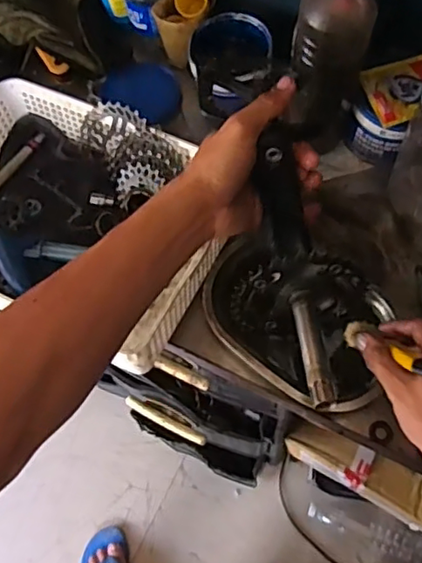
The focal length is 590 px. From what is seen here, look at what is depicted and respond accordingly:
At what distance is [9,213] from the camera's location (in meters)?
0.69

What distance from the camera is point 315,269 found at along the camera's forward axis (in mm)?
560

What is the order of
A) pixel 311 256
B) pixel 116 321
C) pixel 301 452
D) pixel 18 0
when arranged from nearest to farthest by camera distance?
pixel 116 321 → pixel 311 256 → pixel 18 0 → pixel 301 452

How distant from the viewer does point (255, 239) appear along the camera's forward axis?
66.6cm

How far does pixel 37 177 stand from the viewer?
0.72 meters

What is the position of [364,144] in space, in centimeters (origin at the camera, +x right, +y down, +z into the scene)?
(18.4, -16.5, 68.6)

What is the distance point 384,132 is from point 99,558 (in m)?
1.11

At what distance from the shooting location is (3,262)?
625 mm

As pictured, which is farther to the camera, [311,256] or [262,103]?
[311,256]

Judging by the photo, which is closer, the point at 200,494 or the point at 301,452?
the point at 301,452

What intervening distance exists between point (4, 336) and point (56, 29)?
1.772 ft

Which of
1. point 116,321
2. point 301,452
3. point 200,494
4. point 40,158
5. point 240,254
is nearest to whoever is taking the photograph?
point 116,321

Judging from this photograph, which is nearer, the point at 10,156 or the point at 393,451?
the point at 393,451

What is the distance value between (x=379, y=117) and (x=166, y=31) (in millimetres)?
292

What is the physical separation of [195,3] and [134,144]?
225mm

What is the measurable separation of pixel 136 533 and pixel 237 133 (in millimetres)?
1148

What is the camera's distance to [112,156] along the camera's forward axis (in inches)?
27.34

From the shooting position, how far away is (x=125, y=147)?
68.2 cm

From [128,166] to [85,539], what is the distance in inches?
39.16

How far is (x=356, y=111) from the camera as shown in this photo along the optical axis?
0.66 metres

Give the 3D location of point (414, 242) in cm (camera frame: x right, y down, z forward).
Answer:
(24.2, -4.7, 68.3)

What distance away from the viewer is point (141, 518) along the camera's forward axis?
137.4 centimetres

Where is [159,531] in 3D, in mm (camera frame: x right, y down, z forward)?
(-112, 558, 1364)
